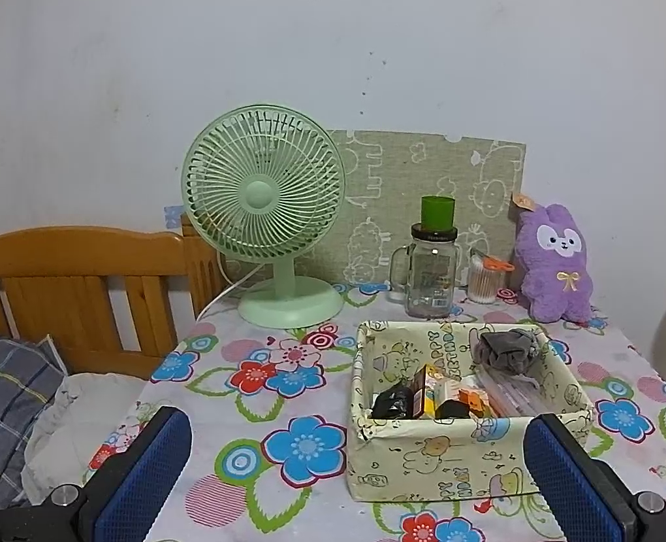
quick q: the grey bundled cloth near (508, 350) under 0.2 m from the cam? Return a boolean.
false
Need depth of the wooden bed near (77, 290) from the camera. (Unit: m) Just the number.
0.794
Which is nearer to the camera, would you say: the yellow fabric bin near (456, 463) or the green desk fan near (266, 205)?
yellow fabric bin
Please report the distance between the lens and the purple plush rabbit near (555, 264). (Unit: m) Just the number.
0.596
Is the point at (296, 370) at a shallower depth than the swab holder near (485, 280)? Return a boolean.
true
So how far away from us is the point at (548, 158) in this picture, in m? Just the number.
0.653
